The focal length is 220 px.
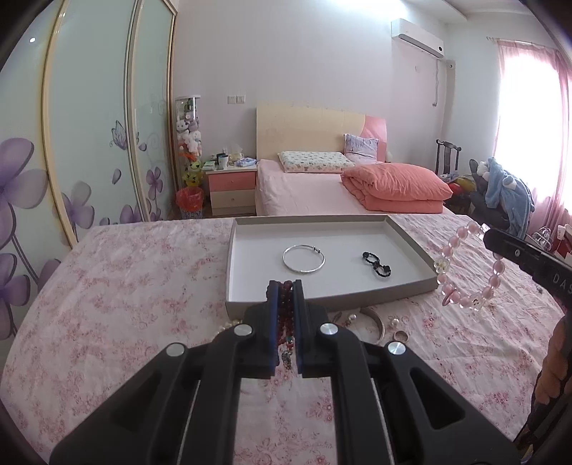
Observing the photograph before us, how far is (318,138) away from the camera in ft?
6.964

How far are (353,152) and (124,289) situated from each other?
2291mm

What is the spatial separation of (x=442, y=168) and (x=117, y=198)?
3239 mm

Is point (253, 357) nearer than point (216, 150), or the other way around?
point (253, 357)

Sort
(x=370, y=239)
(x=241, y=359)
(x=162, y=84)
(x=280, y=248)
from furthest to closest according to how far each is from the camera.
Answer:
(x=162, y=84) → (x=370, y=239) → (x=280, y=248) → (x=241, y=359)

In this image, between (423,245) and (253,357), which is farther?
(423,245)

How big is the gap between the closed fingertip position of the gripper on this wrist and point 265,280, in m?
0.188

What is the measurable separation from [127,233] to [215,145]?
1.895 meters

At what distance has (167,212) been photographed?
6.134 feet

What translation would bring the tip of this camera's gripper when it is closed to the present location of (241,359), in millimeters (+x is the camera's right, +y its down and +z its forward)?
(-14, 6, -69)

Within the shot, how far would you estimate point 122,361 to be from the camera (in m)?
0.169

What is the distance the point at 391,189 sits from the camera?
1.184 meters

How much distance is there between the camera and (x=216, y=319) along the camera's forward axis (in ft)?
0.816

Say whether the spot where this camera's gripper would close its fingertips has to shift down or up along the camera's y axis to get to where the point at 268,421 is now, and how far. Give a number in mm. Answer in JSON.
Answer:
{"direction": "down", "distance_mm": 137}

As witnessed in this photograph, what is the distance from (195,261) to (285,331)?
0.900 ft

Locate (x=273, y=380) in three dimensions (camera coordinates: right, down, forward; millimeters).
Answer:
(-12, 148, 185)

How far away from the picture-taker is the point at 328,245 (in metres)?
0.394

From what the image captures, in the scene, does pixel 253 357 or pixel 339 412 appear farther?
pixel 253 357

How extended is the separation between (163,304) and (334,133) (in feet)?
7.521

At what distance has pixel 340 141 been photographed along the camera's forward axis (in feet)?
7.098

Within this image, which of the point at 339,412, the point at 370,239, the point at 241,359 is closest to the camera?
the point at 339,412

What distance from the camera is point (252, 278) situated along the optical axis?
31.5 cm

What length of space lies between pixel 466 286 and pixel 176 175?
2440 millimetres

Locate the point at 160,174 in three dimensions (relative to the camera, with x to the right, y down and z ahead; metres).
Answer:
(-1.117, -0.529, 1.696)

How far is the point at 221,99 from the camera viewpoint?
1.814m

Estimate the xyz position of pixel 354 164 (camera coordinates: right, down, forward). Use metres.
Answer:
(0.677, -0.668, 1.992)

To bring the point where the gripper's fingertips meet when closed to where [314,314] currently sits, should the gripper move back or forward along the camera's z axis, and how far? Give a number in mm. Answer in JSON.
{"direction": "back", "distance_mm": 47}
